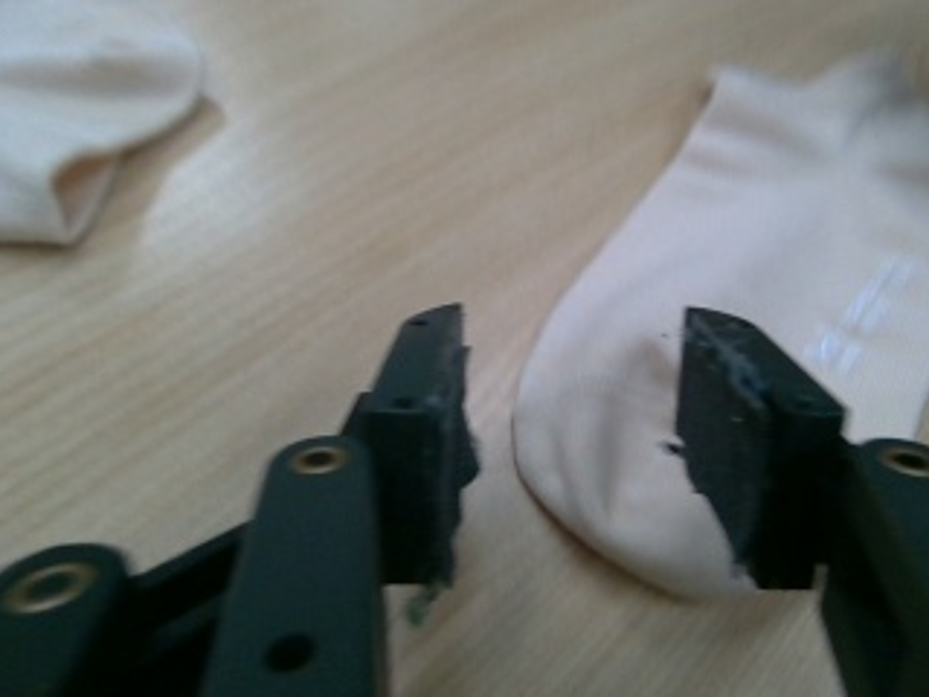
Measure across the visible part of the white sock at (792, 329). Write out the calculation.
Physical size ≈ 8.1 cm
Opposite edges: (632, 216), (916, 416)
Apparent size = √((916 - 632)² + (416 - 216)²) = 347 px
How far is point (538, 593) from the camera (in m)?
0.110
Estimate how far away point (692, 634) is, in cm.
10.8
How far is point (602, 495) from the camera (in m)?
0.119
